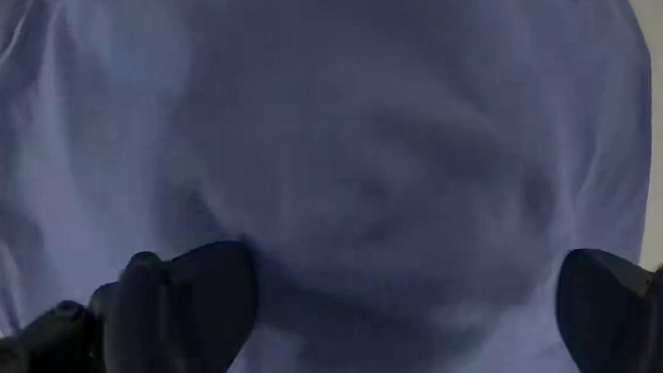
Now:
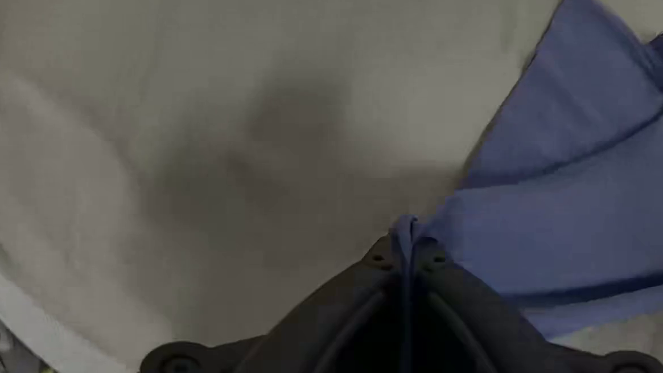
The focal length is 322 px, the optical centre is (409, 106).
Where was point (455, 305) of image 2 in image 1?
on the gripper
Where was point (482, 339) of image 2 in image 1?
on the gripper
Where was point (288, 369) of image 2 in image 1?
on the gripper
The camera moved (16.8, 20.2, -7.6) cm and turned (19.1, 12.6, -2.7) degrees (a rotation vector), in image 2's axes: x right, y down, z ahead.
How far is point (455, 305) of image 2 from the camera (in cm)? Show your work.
Same point in image 1: it moves with the camera, so can't triangulate
Estimated depth ~ 7.0 cm
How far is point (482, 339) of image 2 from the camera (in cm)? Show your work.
Same point in image 1: it moves with the camera, so can't triangulate
Estimated depth ~ 5.7 cm
